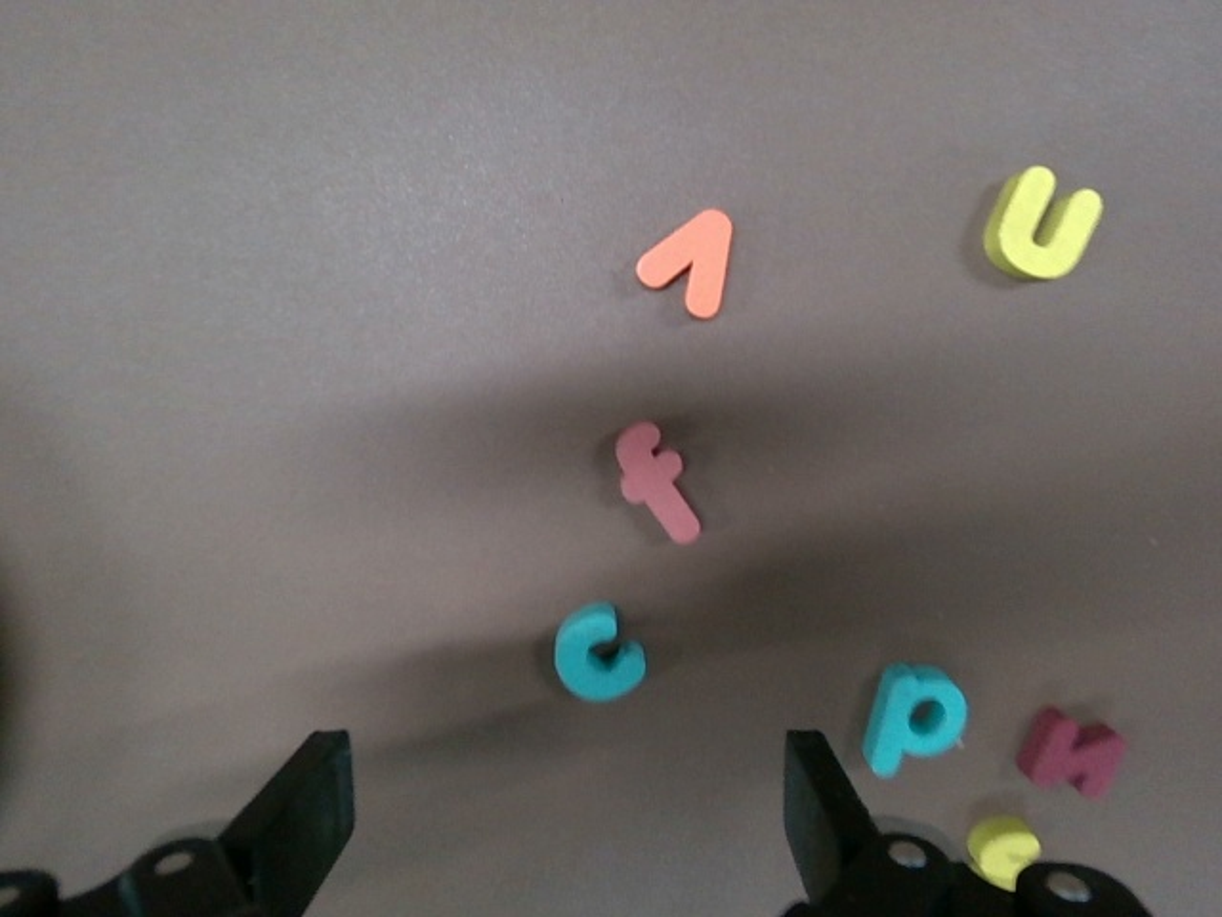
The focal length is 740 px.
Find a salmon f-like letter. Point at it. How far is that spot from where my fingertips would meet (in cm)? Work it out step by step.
Where the fingertips would meet: at (570, 746), depth ~ 16.4 cm
Salmon f-like letter: at (661, 482), depth ~ 18.8 cm
Forward = object depth - fingertip depth = 18.8 - 16.4 = 2.4 cm
Right of the fingertips ~ 2.2 cm
Down from the fingertips ~ -5.8 cm
Total distance = sqrt(forward**2 + right**2 + down**2) = sqrt(2.4**2 + 2.2**2 + (-5.8)**2) = 6.7 cm
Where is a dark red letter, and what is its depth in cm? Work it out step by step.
Pixel: (1072, 751)
Edges: (1024, 738), (1116, 770)
Apparent size = sqrt((1116 - 1024)**2 + (770 - 738)**2) = 97 px
Actual size ~ 2.8 cm
Depth = focal length * actual size / apparent size = 740 * 2.8 / 97 = 21.4 cm
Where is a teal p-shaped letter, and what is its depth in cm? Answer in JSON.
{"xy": [913, 715], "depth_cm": 21.3}
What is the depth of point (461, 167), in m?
0.178
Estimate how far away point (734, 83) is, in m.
0.178
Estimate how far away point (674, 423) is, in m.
0.193
